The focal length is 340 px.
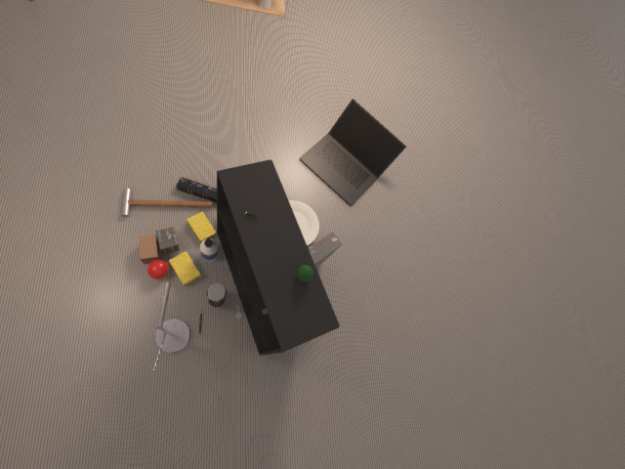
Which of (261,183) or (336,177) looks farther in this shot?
(336,177)

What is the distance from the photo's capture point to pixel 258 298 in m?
1.08

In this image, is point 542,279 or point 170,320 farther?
point 542,279

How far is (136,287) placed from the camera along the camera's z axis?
4.043ft

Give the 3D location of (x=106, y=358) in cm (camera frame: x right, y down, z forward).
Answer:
(-69.2, 41.6, 113.6)

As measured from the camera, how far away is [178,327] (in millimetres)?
1210

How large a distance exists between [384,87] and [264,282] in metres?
1.52

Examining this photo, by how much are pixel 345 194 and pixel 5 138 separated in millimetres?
1375

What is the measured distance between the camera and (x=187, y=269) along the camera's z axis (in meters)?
1.26

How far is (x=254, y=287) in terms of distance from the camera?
1093 millimetres

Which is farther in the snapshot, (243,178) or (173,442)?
(173,442)

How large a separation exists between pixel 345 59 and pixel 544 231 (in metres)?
1.46

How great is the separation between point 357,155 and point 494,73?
1.31m

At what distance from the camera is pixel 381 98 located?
188.0cm

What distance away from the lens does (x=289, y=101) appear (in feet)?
5.60

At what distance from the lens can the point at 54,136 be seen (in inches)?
52.86

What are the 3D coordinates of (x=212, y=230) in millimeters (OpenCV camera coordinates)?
(-400, -18, 1349)
